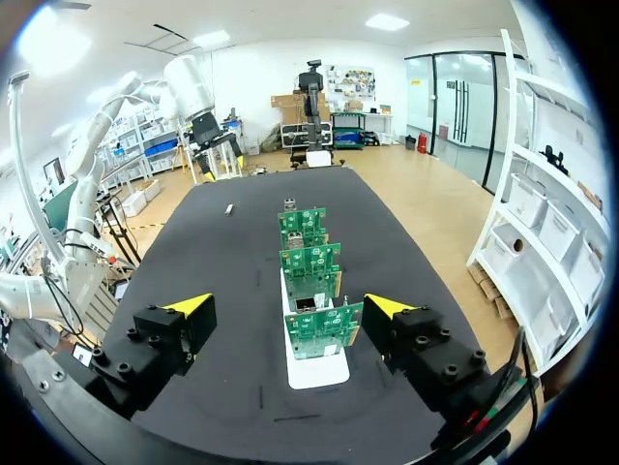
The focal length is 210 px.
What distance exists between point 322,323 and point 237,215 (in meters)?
0.463

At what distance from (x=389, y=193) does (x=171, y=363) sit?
2.445 metres

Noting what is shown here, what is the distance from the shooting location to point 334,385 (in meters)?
0.202

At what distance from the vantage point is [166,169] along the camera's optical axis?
4.058m

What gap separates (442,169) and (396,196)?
1.710 meters

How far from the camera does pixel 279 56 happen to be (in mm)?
3099

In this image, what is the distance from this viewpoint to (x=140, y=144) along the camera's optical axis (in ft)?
11.826

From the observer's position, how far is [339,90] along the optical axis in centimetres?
363.5

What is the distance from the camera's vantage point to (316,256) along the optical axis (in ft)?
0.733

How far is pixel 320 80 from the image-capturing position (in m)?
2.092

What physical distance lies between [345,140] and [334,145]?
0.317 metres

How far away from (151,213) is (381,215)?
295.9 centimetres

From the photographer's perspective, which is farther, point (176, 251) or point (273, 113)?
point (273, 113)

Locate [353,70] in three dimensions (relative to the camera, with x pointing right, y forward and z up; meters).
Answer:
(1.228, 3.360, 3.379)

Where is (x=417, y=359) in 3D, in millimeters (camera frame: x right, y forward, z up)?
(41, 50, -46)

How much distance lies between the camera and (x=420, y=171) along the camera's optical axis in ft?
8.797

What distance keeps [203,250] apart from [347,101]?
454.1cm

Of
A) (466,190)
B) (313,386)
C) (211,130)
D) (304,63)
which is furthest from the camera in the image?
(304,63)

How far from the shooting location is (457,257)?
49.36 inches

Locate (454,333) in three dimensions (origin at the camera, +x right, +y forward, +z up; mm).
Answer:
(249, 218, -170)

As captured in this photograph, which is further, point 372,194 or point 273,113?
point 273,113

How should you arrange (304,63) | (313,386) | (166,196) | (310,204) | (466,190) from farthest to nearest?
(304,63), (166,196), (466,190), (310,204), (313,386)

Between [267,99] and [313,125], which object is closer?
[313,125]
